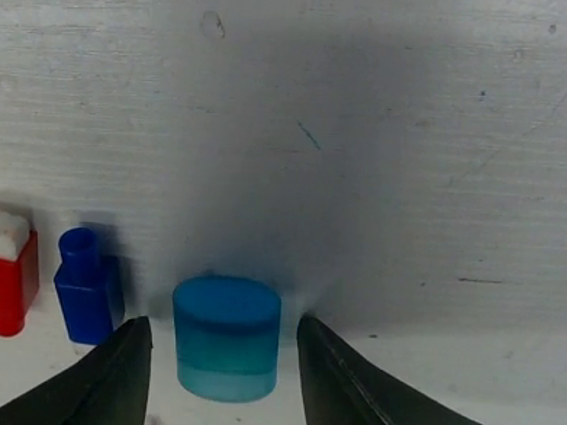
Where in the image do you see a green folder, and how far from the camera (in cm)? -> Not in this picture.
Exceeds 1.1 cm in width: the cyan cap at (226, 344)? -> Yes.
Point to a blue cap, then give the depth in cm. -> (89, 287), 13 cm
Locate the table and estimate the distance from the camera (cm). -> (405, 79), 10 cm
